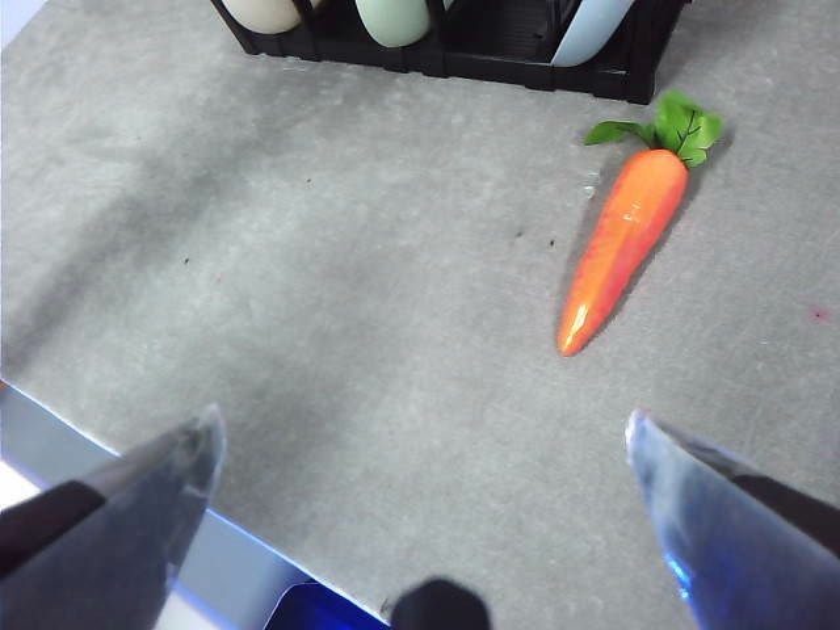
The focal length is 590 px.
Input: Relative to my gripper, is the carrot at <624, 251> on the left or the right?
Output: right
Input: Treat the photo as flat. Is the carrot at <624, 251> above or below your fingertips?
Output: above
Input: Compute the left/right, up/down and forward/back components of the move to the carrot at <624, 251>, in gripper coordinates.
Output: 11.7 centimeters right; 2.2 centimeters down; 23.0 centimeters forward
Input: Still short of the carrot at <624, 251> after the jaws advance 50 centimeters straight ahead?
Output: no
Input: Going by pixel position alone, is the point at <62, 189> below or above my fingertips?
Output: above
